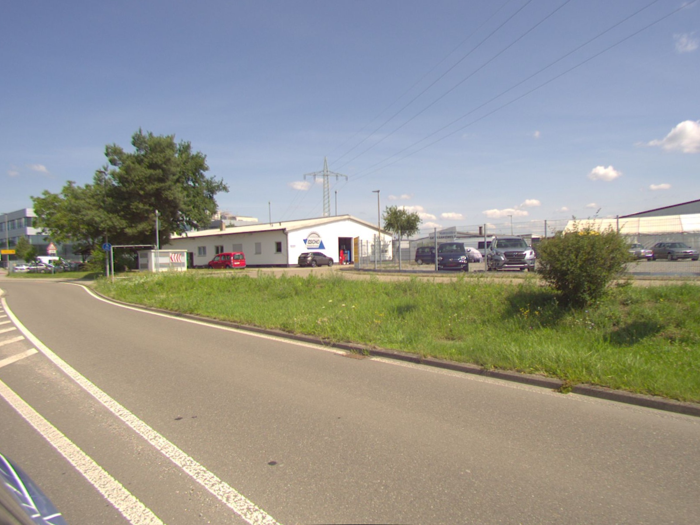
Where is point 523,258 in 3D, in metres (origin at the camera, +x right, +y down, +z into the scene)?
(7.36, -0.16, 18.24)

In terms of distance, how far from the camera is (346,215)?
2162 inches

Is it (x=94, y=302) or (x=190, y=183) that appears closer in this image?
(x=94, y=302)

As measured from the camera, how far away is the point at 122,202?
33.8 metres

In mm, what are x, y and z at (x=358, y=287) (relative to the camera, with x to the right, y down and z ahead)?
(205, 611, 10934)

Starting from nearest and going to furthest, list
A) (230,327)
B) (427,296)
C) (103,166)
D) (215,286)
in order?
1. (427,296)
2. (230,327)
3. (215,286)
4. (103,166)

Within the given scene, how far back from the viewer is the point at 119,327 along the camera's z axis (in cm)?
1042

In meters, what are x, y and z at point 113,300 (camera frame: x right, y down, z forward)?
(-9.14, 1.44, 17.23)

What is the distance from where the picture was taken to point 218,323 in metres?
10.4

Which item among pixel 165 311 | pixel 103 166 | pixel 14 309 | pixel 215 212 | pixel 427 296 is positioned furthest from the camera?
pixel 215 212

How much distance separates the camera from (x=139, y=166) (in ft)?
112

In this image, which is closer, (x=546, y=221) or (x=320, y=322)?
(x=320, y=322)

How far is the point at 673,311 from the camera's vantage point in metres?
6.54

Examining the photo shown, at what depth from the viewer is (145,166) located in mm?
33561

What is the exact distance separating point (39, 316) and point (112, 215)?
22.3m

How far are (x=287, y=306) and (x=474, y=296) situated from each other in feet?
14.2

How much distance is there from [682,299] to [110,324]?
38.9 ft

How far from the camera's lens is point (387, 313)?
8.34 m

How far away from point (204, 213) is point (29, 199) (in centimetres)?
2524

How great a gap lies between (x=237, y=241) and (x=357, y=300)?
148 ft

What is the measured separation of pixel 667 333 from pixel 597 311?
1.04 meters

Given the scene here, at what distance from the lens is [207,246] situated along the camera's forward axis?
56572 mm

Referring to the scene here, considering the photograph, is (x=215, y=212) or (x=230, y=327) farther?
(x=215, y=212)
